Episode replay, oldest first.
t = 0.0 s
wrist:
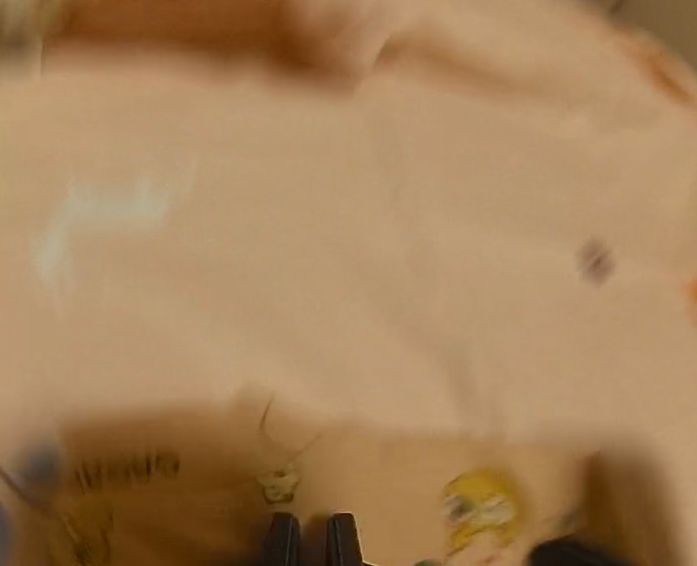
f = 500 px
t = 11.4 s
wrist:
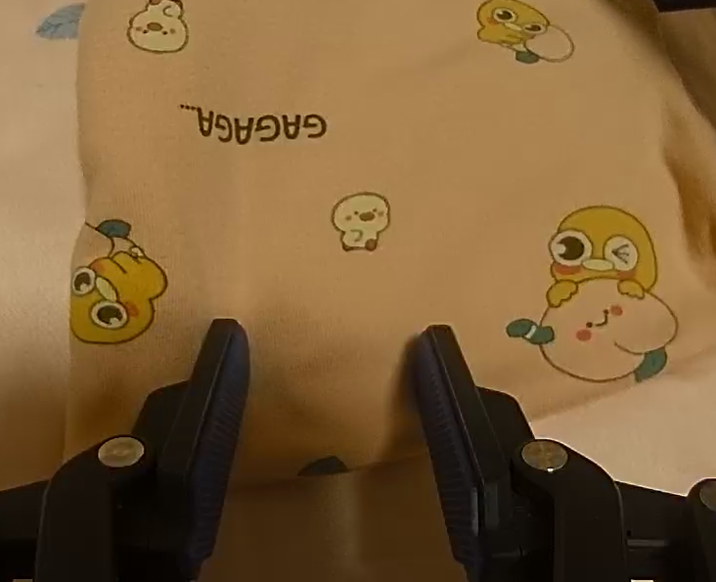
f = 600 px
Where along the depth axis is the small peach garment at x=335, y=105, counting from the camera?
131 mm
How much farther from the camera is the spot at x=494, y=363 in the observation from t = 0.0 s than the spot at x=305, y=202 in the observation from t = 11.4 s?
65 mm
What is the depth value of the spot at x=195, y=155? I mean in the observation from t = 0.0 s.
210 mm
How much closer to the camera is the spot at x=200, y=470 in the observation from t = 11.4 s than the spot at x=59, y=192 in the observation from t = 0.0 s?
100 mm
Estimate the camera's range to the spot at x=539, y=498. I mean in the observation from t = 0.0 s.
154 mm
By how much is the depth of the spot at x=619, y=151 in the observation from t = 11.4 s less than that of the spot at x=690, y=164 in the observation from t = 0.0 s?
271 mm
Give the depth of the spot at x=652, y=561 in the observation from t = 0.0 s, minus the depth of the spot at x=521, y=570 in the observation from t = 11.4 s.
86 mm
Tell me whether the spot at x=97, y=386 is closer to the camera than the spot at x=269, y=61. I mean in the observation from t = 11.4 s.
yes
